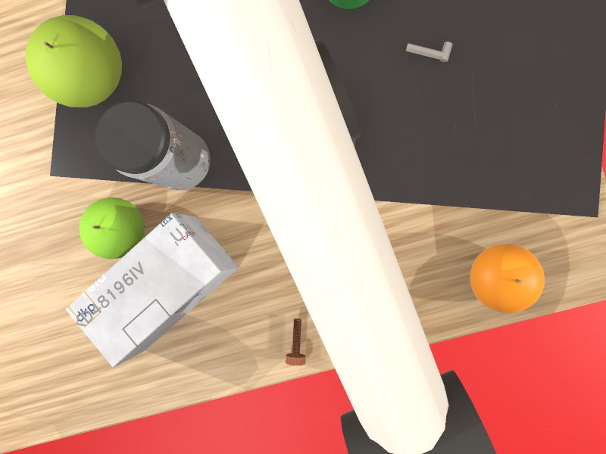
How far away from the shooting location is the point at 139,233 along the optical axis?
19.30 inches

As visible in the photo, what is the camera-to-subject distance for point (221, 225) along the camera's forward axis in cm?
51.7

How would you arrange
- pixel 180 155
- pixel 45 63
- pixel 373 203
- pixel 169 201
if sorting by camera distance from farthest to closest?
pixel 169 201 → pixel 45 63 → pixel 180 155 → pixel 373 203

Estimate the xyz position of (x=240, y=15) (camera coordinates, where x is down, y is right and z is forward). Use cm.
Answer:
(-9.8, -2.9, 23.7)

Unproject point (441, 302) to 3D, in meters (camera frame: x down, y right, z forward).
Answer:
(0.073, 0.133, 0.494)

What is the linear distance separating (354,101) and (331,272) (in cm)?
26.9

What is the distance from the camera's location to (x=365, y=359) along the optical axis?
306 mm

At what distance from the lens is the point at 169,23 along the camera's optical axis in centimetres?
52.5

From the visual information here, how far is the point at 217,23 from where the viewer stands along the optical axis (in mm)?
238

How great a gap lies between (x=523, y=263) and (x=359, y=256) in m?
0.218

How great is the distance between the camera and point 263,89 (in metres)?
0.249

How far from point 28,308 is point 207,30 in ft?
1.368

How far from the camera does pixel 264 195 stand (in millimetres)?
279

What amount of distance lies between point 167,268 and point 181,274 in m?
0.013

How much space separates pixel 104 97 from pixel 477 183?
36.9 centimetres

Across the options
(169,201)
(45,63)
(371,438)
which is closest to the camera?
(371,438)

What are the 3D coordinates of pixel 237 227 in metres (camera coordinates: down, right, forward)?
(0.000, -0.066, 0.515)

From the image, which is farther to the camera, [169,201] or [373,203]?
[169,201]

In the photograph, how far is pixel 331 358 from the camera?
0.332m

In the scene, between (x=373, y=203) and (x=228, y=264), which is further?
(x=228, y=264)

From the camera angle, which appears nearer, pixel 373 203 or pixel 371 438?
pixel 373 203

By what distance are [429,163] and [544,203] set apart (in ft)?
0.370

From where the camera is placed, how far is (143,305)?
1.470 ft
